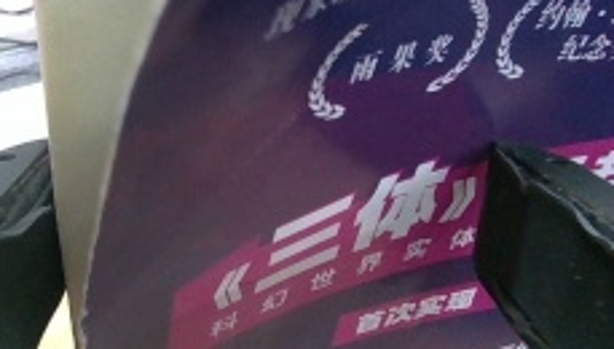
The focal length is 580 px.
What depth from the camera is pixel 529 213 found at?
0.305ft

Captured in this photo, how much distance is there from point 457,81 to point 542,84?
0.053 feet

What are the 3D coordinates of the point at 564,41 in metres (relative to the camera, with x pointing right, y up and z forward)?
(0.039, 0.020, 0.094)

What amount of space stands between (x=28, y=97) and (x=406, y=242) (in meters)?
0.432

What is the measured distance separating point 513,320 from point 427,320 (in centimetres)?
2.3

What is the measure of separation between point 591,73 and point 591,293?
37 millimetres

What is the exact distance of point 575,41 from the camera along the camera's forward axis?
9.5 centimetres

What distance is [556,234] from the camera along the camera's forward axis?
88 millimetres

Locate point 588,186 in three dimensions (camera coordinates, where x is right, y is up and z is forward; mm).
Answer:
(41, -2, 90)

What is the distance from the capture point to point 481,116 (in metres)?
0.096

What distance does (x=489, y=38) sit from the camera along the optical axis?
0.089 m

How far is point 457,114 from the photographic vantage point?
0.094 m

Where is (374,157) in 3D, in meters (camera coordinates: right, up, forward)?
(0.010, 0.003, 0.091)

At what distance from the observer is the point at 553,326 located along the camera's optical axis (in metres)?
0.090

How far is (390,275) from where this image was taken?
10.6 cm

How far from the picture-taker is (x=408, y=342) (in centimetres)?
12.4
